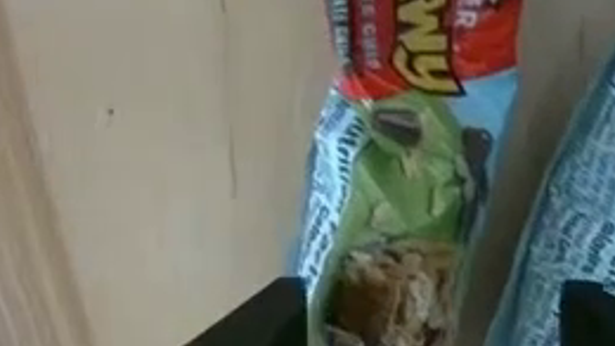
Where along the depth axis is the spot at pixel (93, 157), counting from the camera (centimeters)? Estimated at 13.4 cm.
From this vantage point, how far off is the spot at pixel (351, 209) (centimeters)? That's 10.7 cm.
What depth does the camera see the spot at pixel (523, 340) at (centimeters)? I'd estimate 12.3 cm.
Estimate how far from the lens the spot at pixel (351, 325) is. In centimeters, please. Approximately 10.9 cm.
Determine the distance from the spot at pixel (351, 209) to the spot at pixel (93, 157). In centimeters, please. roughly 5.1 cm
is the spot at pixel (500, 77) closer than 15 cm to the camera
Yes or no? Yes
